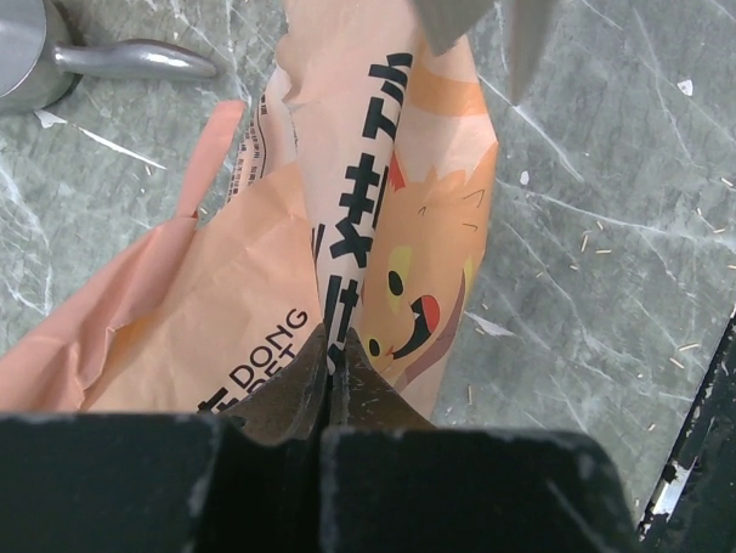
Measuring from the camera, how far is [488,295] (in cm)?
27.0

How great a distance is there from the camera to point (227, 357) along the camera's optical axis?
141 mm

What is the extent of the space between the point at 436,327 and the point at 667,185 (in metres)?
0.176

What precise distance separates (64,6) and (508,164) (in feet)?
0.977

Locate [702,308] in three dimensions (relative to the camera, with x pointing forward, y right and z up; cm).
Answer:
(26.4, 18.5, -1.8)

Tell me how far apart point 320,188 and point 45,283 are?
24.2 cm

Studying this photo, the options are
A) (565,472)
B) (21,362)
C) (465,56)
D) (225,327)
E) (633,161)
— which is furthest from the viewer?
(633,161)

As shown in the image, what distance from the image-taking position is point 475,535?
0.029 metres

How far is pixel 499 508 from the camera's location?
0.030m

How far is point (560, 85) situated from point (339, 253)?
0.222 m

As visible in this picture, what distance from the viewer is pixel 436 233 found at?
0.621 feet

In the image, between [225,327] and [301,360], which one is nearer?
[301,360]

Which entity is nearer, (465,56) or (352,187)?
(352,187)

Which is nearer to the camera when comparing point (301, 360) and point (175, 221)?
point (301, 360)

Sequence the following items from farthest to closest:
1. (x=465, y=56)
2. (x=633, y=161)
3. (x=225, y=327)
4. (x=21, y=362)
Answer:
1. (x=633, y=161)
2. (x=465, y=56)
3. (x=225, y=327)
4. (x=21, y=362)

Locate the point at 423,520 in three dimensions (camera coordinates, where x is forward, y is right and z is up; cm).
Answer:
(3.0, 0.3, -1.5)

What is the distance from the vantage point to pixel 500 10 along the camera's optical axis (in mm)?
286

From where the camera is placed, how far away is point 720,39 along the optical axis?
27.7 cm

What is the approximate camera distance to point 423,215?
0.185m

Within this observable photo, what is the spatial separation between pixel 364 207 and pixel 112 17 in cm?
27.9

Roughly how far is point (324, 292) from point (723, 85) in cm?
28.4

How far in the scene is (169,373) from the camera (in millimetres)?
131

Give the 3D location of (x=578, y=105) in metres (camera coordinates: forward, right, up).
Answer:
(0.278, 0.122, 0.099)
